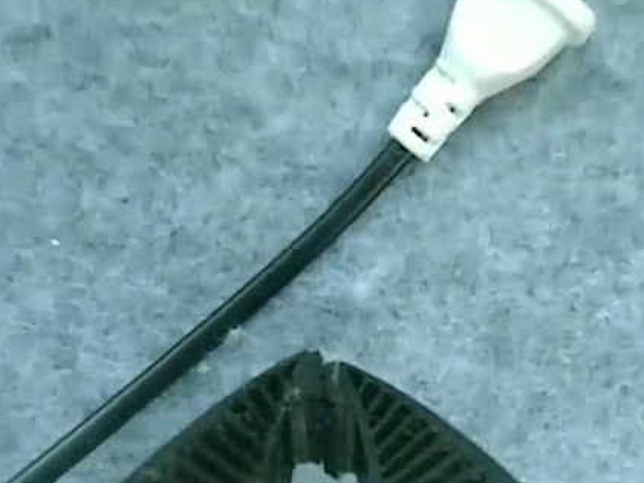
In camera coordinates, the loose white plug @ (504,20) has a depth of 12.4 centimetres.
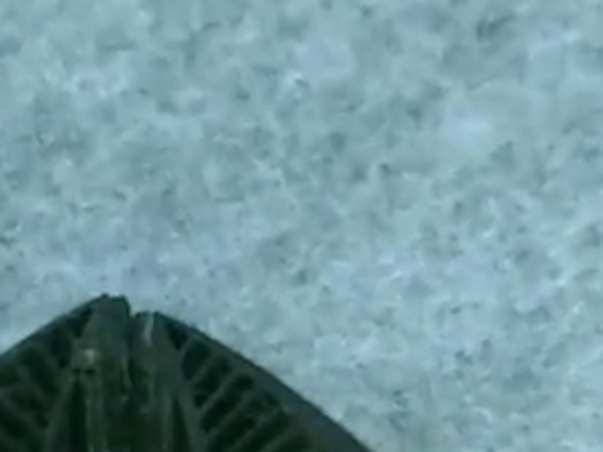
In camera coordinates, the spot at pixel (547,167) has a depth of 12.1 centimetres.
